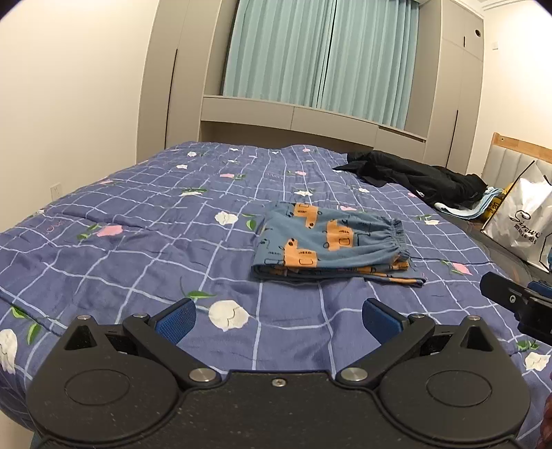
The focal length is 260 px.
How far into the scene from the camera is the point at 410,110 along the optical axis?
2046 millimetres

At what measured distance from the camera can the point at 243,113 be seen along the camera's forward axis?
1.76 meters

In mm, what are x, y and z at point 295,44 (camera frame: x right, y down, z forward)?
(144, -1783, 1866)

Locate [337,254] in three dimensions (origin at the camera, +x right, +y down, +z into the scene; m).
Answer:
(0.074, 0.019, 0.319)

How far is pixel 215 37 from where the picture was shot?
4.975ft

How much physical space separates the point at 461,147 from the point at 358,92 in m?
1.09

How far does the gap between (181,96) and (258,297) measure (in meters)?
1.95

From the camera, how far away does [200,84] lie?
163.0 cm

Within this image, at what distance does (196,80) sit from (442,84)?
202.5 cm

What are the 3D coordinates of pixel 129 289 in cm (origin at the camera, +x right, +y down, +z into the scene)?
(-15.4, 5.2, 23.0)

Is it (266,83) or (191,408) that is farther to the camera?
(266,83)

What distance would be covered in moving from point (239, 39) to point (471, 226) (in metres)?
2.34

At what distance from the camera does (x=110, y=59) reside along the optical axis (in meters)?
1.10

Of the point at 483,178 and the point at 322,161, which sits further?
the point at 483,178

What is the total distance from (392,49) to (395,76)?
1.005ft

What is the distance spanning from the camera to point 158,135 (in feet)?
5.85

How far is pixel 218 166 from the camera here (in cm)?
82.1

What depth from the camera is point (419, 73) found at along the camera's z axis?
1833 mm

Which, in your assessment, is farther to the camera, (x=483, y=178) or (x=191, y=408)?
(x=483, y=178)

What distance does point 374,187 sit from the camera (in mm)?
859

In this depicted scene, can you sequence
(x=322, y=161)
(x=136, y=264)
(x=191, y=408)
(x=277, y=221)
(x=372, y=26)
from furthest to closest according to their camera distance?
1. (x=372, y=26)
2. (x=322, y=161)
3. (x=277, y=221)
4. (x=136, y=264)
5. (x=191, y=408)

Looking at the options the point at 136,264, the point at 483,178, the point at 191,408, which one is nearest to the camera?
the point at 191,408

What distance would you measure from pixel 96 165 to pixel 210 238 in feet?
5.06
